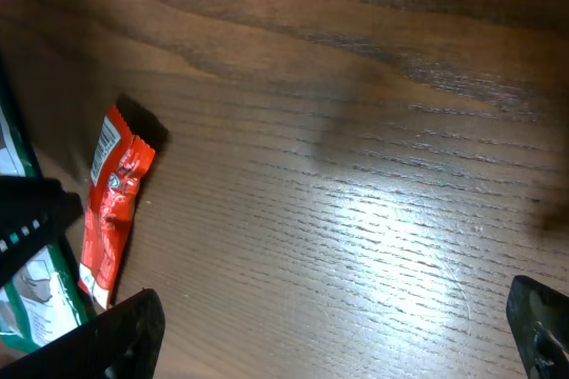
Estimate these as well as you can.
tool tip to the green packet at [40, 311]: 27.0 cm.
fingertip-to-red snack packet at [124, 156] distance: 12.4 cm.
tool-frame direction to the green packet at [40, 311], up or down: Down.
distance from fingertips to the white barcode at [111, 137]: 13.6 cm.
